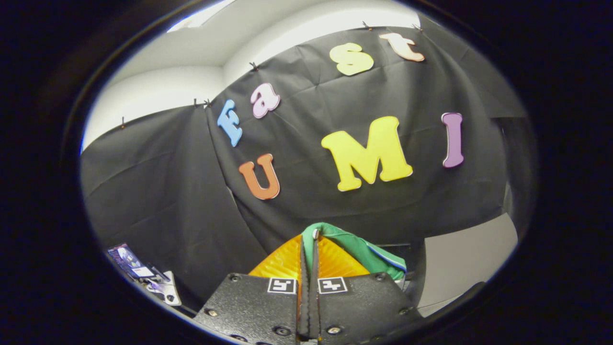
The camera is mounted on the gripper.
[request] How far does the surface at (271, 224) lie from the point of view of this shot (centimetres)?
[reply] about 105.9 cm
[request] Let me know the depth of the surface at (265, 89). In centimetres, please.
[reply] about 71.8 cm
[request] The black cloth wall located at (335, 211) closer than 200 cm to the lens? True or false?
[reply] true
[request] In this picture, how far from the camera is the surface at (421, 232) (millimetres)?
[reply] about 692 mm
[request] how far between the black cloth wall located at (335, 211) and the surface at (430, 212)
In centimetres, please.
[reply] about 54.4 cm
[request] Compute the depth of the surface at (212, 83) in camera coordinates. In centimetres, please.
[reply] about 125.5 cm
